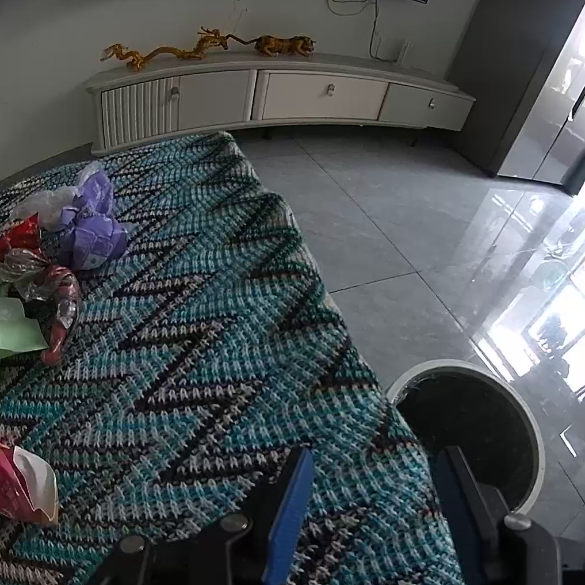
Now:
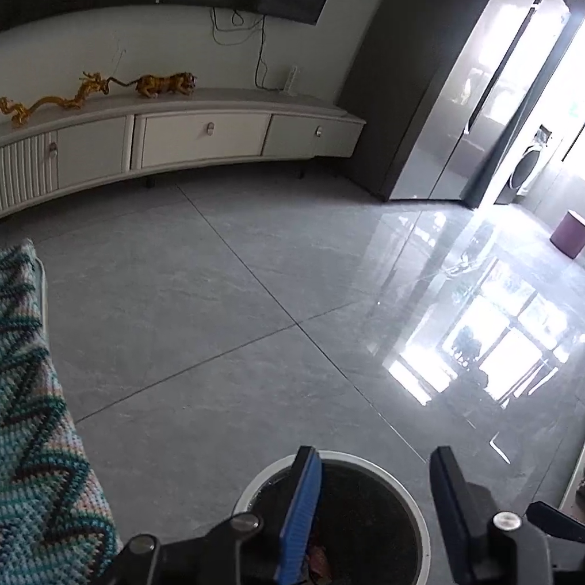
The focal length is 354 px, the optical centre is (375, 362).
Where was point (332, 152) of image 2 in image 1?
[444, 124]
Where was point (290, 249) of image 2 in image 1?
[409, 207]
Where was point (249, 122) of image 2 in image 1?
[368, 87]
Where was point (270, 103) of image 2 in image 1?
[386, 72]
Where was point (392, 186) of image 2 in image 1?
[499, 163]
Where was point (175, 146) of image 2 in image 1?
[297, 102]
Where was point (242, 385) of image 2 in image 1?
[366, 317]
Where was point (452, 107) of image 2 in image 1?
[554, 95]
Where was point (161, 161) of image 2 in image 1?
[282, 115]
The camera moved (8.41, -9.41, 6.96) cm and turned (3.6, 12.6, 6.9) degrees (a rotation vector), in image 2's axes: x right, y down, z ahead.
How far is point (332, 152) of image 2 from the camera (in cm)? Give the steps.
Same point in image 1: (444, 124)
Lens distortion: too large to triangulate
Depth ≈ 158.6 cm
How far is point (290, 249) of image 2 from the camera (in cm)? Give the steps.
Same point in image 1: (409, 207)
Lens distortion: too large to triangulate
Depth ≈ 116.8 cm
